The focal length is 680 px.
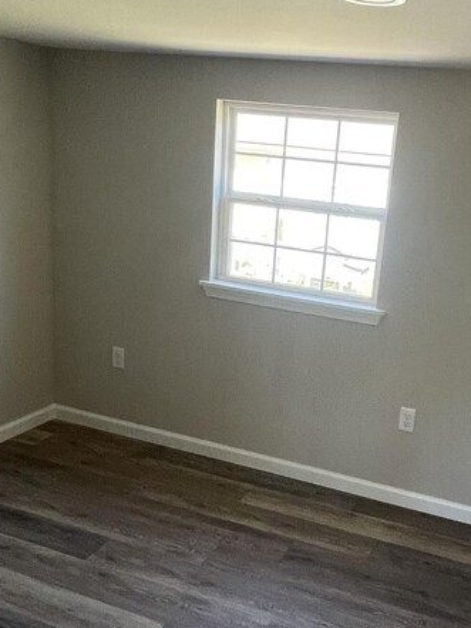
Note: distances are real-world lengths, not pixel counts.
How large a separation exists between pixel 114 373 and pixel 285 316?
113cm

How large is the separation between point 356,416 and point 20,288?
6.30ft

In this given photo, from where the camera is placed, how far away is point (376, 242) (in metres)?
3.20

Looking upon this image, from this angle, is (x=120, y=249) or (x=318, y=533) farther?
(x=120, y=249)

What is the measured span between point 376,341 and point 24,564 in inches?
71.5

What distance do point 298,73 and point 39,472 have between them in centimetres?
233

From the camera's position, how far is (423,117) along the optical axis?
2.94m

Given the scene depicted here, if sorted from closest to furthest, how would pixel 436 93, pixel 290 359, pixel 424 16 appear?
pixel 424 16, pixel 436 93, pixel 290 359

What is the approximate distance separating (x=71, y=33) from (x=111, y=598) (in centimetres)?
227

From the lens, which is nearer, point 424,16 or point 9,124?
point 424,16

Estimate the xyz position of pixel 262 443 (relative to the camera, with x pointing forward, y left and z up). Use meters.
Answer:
(3.64, -0.15, -0.70)

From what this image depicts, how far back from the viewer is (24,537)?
118 inches

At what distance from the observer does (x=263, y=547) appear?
9.76ft

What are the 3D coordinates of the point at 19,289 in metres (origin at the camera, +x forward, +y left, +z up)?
(3.83, 1.14, 0.12)

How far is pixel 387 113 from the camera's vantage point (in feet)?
9.90

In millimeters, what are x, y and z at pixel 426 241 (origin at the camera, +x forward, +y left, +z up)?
(3029, -869, 328)

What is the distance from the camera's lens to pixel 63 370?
416 centimetres

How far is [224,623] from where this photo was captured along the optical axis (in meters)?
2.50

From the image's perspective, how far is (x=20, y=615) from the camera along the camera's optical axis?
2524mm

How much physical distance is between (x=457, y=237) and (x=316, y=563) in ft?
5.14

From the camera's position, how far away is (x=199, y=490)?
3449 millimetres

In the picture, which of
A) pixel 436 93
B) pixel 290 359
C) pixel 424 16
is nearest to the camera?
pixel 424 16

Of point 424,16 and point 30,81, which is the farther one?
point 30,81
